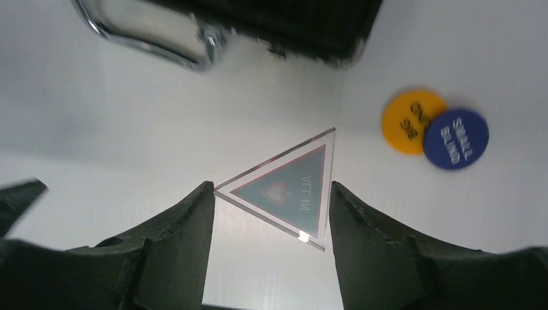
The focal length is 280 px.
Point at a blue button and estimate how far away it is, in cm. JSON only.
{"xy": [457, 132], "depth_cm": 19.8}
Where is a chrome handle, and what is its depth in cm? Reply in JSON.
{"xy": [210, 35], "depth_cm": 18.1}
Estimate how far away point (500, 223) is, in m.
0.22
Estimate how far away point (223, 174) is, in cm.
23.3
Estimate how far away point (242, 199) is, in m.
0.24
